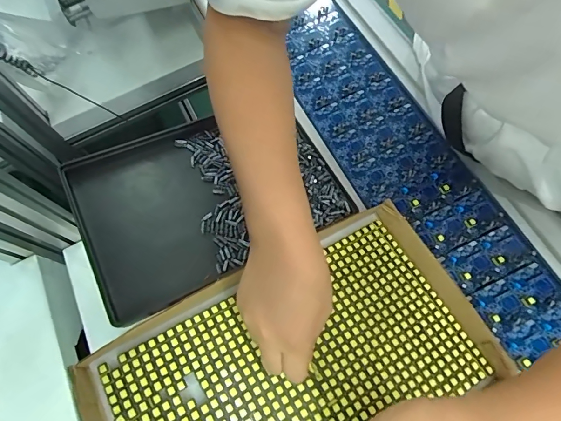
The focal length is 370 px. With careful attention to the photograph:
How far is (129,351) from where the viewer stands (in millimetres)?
335

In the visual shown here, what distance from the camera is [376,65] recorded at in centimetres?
54.3

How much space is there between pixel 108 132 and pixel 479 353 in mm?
747

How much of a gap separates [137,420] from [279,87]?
0.320 m

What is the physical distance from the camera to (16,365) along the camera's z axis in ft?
1.761

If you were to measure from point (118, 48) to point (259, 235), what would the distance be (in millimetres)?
620

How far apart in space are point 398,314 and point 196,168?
0.278 m

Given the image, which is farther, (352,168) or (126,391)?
(352,168)

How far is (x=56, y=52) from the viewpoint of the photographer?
0.674 meters

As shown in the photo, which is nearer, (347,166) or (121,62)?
(347,166)

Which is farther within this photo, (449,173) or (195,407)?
(449,173)

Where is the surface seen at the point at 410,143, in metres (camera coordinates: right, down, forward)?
(0.168, -0.087, 0.500)

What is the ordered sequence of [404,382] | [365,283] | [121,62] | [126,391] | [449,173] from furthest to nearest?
[121,62] → [449,173] → [365,283] → [404,382] → [126,391]

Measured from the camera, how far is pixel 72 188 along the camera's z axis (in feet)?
1.324

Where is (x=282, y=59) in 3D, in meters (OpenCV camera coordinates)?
(0.001, -0.139, 0.344)

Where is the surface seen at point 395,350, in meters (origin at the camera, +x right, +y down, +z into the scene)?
(0.112, 0.138, 0.377)

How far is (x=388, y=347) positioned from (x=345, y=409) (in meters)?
0.073

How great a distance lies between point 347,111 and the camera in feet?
1.707

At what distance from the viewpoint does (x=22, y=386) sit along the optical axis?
530 millimetres

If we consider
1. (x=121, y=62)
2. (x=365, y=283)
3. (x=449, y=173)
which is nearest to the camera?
(x=365, y=283)

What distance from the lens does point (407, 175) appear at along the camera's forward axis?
1.587ft

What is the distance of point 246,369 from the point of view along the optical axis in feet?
1.135

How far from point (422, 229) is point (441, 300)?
3.53 inches
